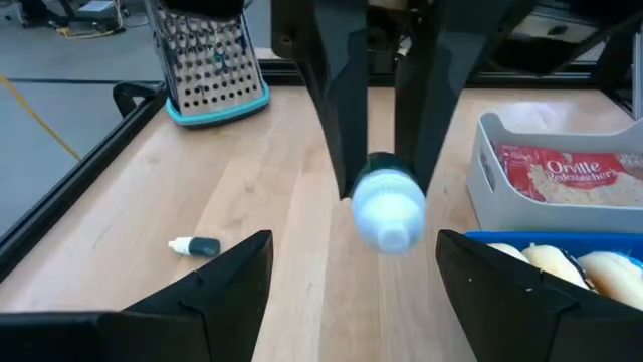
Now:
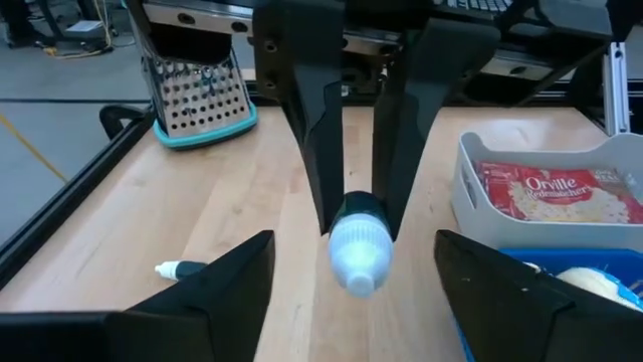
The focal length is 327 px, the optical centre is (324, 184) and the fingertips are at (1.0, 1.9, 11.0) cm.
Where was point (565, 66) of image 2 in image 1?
[611, 27]
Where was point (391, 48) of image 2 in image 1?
[419, 2]
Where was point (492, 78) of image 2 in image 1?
[523, 47]
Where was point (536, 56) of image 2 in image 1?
[578, 15]
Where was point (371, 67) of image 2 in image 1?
[395, 27]
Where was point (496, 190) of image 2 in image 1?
[516, 172]
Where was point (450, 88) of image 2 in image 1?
[485, 44]
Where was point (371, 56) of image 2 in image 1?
[396, 12]
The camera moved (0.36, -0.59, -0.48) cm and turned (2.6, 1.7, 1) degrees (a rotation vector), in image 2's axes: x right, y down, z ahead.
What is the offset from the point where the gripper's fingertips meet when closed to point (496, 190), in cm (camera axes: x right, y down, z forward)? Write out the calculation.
Match in image 1: (516, 172)
Lens distortion: small
Without the rotation = (516, 172) rotated by (-2.6, -1.7, -1) degrees = (503, 184)
Disparity in x = 503 − 496 = 7 px, too small to triangulate
Estimated depth ≈ 31.9 cm
Right of the camera ≈ 17.0 cm
Down from the camera ≈ 0.6 cm
Offset = (right, down, depth) − fingertips = (17.0, 0.6, 31.9) − (1.0, 1.9, 11.0) = (16.0, -1.3, 20.9) cm
Between the fingers? no
